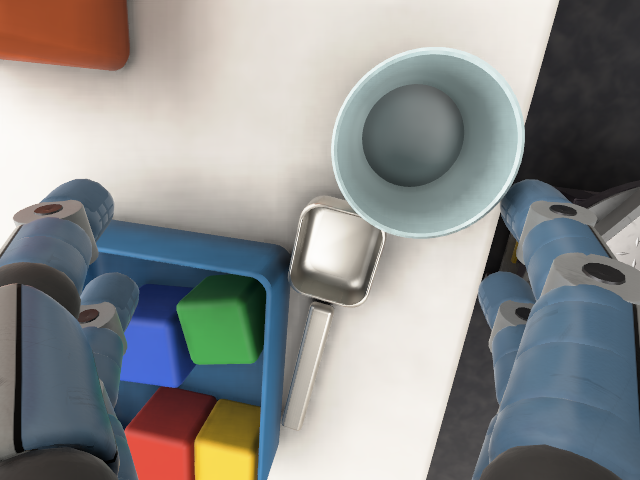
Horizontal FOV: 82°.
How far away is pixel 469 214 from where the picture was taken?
0.12m

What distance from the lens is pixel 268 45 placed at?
0.567 ft

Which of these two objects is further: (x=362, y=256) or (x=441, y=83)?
(x=362, y=256)

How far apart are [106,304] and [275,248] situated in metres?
0.09

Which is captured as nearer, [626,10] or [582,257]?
[582,257]

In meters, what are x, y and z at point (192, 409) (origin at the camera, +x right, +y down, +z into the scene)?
(-0.077, 0.102, 0.223)

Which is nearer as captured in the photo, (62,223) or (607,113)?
(62,223)

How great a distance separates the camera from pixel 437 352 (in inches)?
8.25

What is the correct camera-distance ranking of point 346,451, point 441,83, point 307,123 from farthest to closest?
1. point 346,451
2. point 307,123
3. point 441,83

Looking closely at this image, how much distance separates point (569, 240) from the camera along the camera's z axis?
87 millimetres

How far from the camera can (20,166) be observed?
217 millimetres

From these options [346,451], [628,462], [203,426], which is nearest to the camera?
[628,462]

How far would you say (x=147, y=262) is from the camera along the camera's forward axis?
0.21 meters

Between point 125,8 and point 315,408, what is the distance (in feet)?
0.80

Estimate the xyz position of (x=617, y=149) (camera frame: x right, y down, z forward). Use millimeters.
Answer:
(661, -201, 824)

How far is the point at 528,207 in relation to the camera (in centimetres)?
11.1

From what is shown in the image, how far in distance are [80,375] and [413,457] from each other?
0.24 m

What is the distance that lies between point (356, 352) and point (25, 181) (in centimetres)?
22.1

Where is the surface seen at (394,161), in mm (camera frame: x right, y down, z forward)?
(34, -36, 171)

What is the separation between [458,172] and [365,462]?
0.20 metres

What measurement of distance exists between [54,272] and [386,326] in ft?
0.55

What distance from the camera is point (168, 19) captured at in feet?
0.58

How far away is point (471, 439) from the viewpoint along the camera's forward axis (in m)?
1.14
